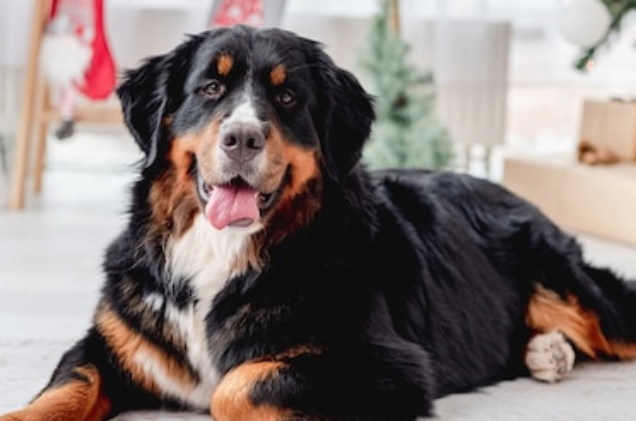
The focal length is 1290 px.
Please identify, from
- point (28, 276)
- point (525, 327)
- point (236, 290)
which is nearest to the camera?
point (236, 290)

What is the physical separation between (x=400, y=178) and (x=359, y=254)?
418 mm

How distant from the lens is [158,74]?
235cm

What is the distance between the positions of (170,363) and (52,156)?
149 inches

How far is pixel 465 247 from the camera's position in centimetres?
270

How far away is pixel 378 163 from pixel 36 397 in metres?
2.41

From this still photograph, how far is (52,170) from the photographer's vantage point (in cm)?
576

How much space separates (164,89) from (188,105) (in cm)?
8

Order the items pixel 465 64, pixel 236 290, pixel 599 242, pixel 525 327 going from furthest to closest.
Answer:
pixel 465 64 > pixel 599 242 > pixel 525 327 > pixel 236 290

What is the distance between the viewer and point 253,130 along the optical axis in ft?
6.96

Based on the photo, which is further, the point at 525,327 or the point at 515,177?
the point at 515,177

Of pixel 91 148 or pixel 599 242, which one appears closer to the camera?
pixel 599 242

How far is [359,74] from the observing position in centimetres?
464

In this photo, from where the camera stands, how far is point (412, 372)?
2.30 metres

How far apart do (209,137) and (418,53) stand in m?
3.44

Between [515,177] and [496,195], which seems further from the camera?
[515,177]

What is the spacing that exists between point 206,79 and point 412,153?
226 centimetres

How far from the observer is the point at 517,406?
8.20 feet

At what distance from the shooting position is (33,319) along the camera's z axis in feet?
10.2

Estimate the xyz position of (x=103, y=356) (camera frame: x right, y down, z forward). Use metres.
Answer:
(-0.38, 0.26, 2.33)

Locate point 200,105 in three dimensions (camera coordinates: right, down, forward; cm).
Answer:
(-20, -18, 225)

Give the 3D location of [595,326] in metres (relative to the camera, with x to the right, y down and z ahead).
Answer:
(0.60, 0.25, 2.80)

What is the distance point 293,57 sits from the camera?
227 cm
